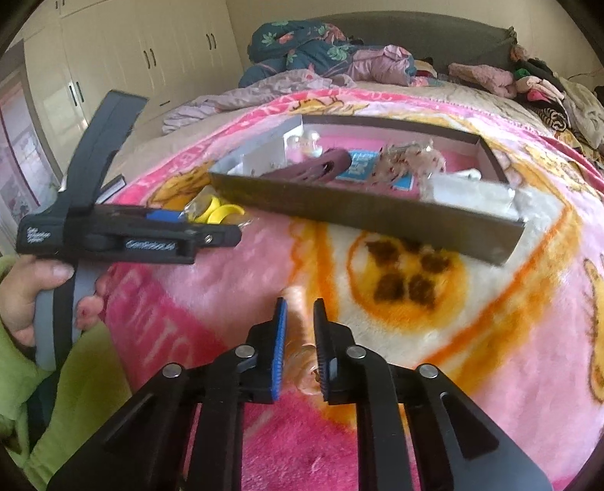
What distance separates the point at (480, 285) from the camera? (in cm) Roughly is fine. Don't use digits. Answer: Thirteen centimetres
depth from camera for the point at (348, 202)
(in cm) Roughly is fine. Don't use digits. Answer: Eighteen centimetres
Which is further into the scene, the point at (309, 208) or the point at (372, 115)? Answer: The point at (372, 115)
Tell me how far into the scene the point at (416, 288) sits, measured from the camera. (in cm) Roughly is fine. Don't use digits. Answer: Fifteen centimetres
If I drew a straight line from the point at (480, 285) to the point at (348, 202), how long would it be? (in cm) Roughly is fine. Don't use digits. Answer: Twelve centimetres
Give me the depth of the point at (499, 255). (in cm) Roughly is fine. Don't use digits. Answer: Fourteen centimetres
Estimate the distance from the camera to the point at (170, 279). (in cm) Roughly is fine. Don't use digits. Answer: Twenty centimetres
